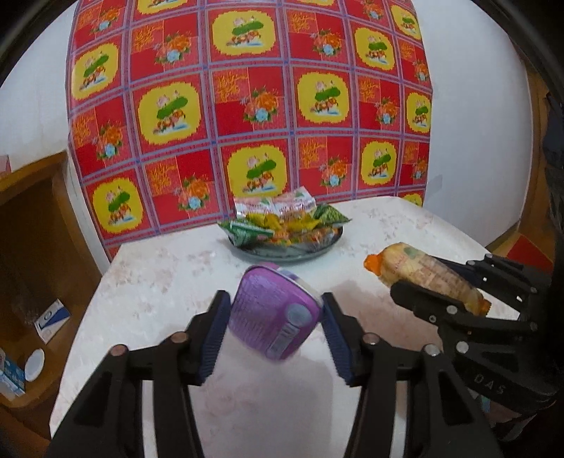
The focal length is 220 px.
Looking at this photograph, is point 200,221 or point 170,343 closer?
point 170,343

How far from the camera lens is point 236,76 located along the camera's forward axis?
0.295 meters

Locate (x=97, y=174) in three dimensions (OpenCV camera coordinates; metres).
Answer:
(-0.341, -0.128, 0.301)

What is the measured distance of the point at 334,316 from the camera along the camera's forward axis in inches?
3.65

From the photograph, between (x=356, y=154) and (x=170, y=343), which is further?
(x=356, y=154)

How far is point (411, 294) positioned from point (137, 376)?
0.153 metres

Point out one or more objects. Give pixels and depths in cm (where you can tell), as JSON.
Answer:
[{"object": "dark plate", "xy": [317, 252], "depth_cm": 26.4}, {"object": "white table", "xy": [158, 282], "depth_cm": 26.1}, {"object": "purple snack cup", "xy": [273, 315], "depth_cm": 10.4}, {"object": "wooden shelf", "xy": [31, 218]}]

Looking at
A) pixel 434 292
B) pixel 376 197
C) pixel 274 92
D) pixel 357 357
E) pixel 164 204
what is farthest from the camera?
pixel 376 197

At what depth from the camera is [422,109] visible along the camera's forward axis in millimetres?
390

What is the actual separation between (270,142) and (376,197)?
0.893ft

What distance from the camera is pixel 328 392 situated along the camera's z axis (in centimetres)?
13.1

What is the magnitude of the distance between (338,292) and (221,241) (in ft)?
0.662

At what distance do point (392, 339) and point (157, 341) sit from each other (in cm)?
22.9

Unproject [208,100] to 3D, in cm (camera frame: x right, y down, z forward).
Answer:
(-11.2, -24.2, 30.4)

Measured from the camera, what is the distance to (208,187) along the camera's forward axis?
38.5cm

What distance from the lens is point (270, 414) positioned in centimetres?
12.0

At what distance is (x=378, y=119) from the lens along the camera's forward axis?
0.391m

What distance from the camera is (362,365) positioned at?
6.4 centimetres
